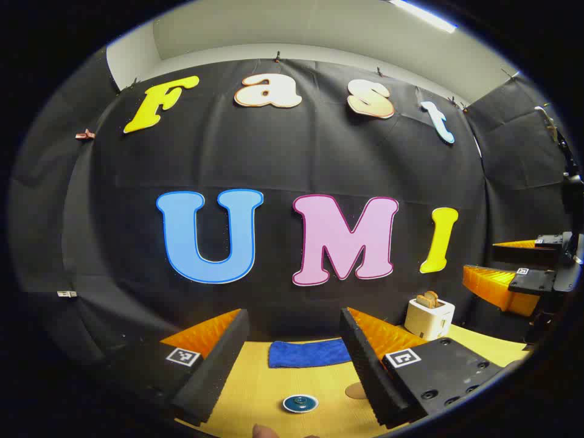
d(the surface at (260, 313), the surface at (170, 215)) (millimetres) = 445
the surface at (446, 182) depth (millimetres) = 605
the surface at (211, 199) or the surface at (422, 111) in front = surface at (211, 199)
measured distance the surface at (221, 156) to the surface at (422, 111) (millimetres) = 879
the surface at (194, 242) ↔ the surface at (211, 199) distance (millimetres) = 147
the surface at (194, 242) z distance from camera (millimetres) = 507
